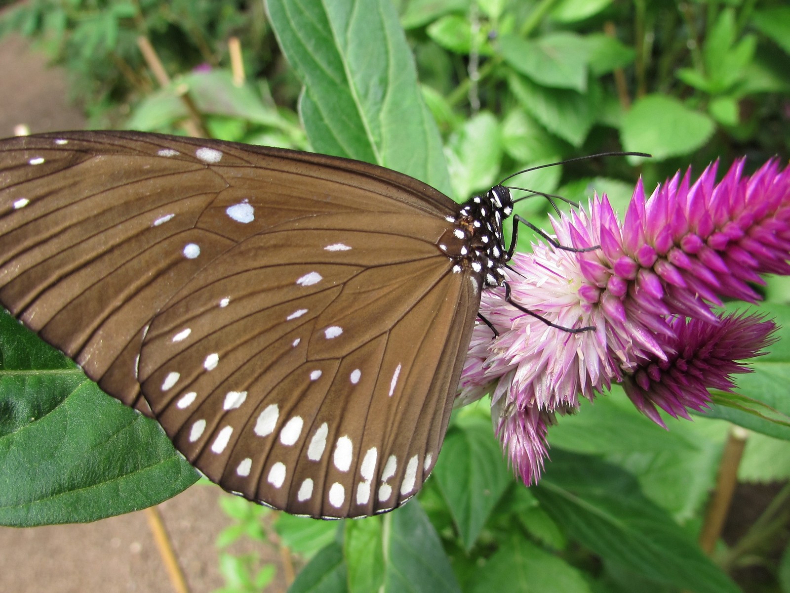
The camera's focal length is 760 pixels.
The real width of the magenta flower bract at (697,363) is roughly 1.0 centimetres.
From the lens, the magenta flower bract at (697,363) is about 8.1 centimetres away.
